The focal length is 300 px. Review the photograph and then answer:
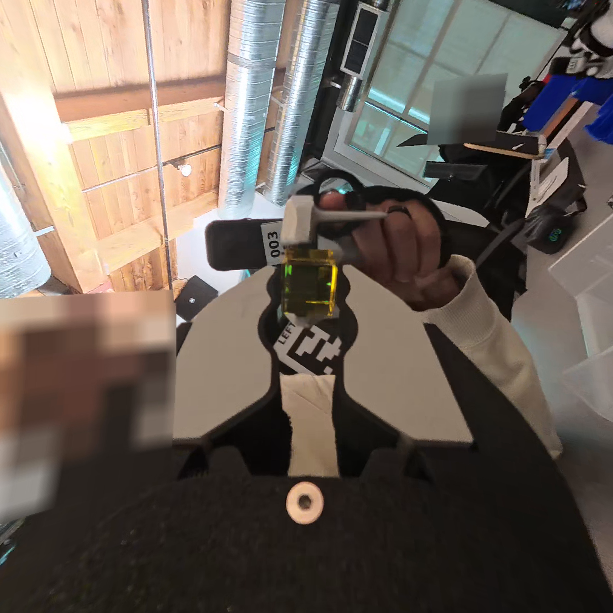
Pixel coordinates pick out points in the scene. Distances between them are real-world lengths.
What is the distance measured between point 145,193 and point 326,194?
351.2 cm

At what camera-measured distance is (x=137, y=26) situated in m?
2.15

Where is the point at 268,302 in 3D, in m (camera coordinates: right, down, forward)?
(-0.013, -0.002, 0.102)

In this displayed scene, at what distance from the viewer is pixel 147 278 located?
12.540ft

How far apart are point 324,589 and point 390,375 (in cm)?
4.4

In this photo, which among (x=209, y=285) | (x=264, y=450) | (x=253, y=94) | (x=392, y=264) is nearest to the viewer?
(x=392, y=264)

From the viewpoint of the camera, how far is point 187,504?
50 millimetres

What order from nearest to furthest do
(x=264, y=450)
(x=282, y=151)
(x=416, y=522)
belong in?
(x=416, y=522) < (x=264, y=450) < (x=282, y=151)

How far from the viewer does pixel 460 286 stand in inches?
11.69

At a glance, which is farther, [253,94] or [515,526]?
[253,94]

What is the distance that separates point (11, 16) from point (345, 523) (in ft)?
7.17

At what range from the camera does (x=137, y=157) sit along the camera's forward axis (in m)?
2.78

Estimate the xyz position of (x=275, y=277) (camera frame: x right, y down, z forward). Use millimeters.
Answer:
(-12, -12, 120)

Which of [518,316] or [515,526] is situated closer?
[515,526]

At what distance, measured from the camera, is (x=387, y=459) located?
60 millimetres

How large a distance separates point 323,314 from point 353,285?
28 mm

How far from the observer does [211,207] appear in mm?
3734

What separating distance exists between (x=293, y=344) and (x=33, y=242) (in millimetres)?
1690

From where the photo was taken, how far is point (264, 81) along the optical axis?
2641mm

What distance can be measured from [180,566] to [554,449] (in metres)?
0.44

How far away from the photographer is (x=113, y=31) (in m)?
2.05

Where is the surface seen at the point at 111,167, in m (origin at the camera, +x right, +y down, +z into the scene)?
(-1.719, -1.238, 2.635)

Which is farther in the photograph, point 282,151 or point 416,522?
point 282,151
